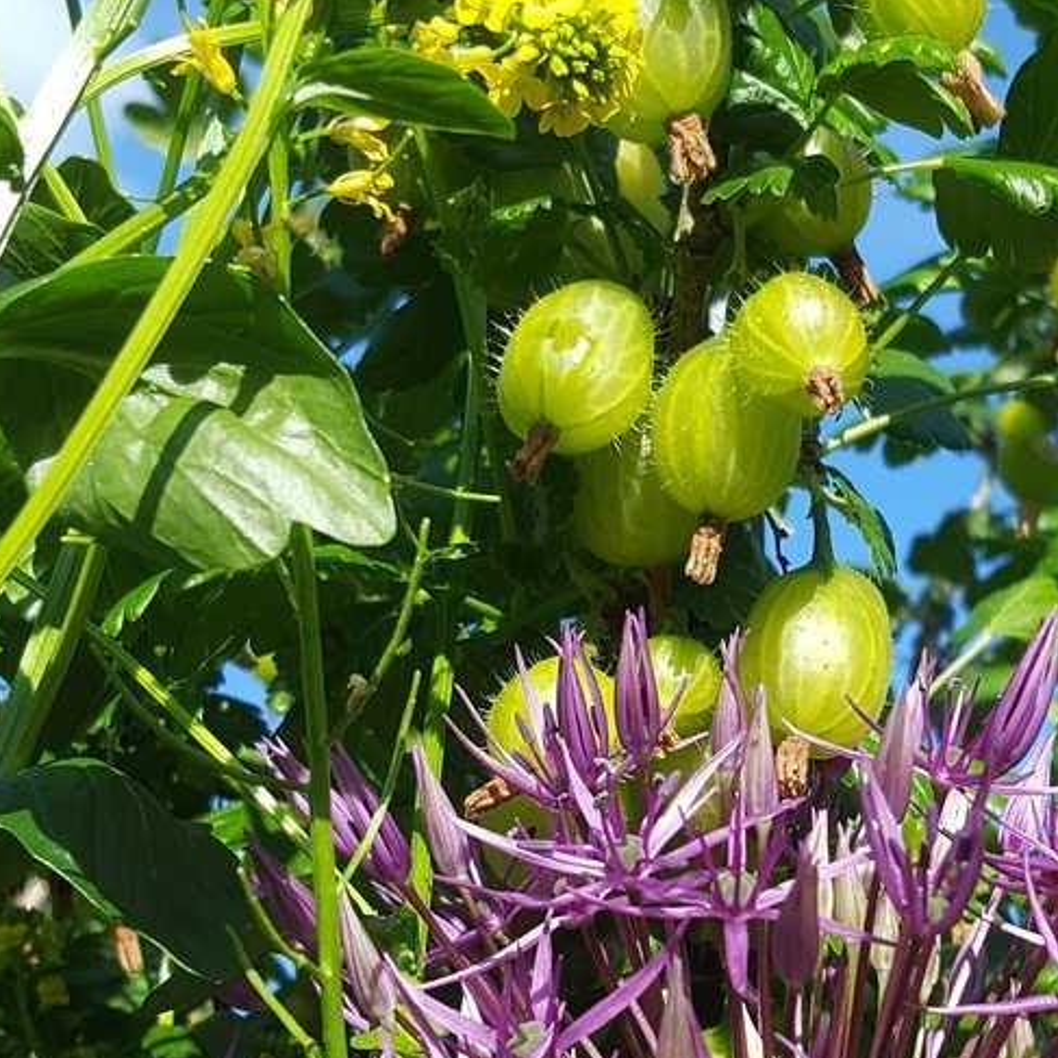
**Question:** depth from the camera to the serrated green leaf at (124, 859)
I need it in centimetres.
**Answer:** The camera is 34.0 centimetres from the serrated green leaf at (124, 859).

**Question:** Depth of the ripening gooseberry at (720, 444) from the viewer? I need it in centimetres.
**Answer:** Roughly 36.4 centimetres from the viewpoint.

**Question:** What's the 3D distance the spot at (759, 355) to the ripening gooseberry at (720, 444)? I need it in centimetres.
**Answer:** I get 1.2 centimetres.

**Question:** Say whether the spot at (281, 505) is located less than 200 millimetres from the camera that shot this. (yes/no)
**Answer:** no

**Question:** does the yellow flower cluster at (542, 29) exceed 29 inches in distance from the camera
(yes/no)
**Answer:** no

